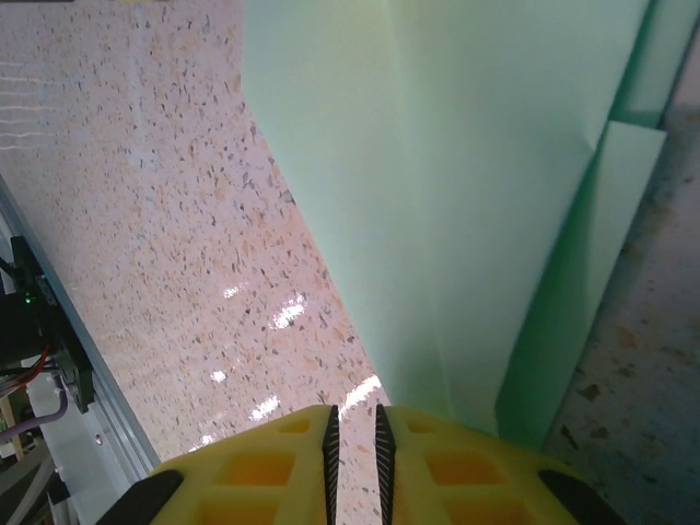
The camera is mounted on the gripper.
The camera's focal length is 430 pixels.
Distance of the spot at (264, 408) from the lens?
15.2 centimeters
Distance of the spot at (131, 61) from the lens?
16.2 centimeters
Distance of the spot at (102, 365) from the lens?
32.1 centimeters
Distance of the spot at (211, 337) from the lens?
16.9 centimeters
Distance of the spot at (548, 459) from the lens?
6.5 centimeters
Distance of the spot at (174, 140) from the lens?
15.2 centimeters
